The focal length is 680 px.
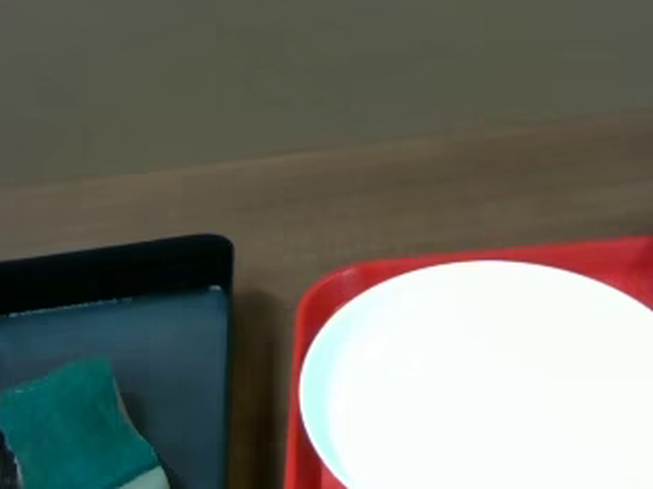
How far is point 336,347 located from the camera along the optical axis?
1.153ft

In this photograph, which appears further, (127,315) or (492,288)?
(127,315)

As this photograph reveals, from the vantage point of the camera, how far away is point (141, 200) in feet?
1.863

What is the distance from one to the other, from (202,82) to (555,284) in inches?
13.55

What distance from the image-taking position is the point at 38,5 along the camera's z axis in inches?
20.85

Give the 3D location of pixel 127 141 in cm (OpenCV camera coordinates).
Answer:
(-17.3, -9.0, 59.5)

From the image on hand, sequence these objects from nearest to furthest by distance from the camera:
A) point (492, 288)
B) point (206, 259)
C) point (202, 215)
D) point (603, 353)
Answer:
point (603, 353) → point (492, 288) → point (206, 259) → point (202, 215)

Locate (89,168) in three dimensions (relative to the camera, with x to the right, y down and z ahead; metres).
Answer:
(-0.208, -0.067, 0.606)

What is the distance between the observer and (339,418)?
323mm

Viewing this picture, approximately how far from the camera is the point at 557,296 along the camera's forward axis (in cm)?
36.9

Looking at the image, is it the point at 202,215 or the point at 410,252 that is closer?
the point at 410,252

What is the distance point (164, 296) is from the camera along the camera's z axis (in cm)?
43.6

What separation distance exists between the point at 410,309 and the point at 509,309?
5.4cm

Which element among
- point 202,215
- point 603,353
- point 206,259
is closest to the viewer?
point 603,353

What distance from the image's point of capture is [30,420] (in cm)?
31.6

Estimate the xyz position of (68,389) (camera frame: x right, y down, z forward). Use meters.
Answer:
(-0.122, 0.069, 0.331)

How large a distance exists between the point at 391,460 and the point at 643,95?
0.468m

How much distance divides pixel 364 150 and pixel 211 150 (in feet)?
0.445

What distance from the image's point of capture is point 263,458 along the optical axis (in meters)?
0.319

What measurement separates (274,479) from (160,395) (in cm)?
8.5

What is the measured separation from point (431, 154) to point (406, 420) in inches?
12.14

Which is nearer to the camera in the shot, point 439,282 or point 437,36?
point 439,282

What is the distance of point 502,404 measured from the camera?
0.325 m
